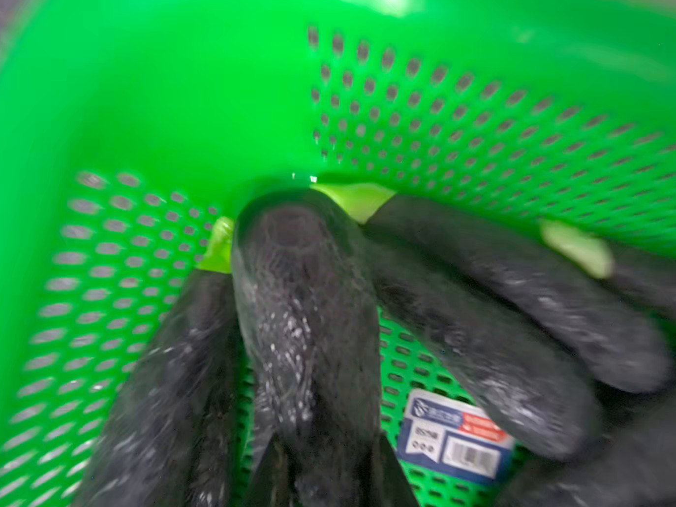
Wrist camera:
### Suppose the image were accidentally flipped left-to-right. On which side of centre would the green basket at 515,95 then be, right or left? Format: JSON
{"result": "left"}

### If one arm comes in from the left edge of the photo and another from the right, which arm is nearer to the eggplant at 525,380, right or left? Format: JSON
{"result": "right"}

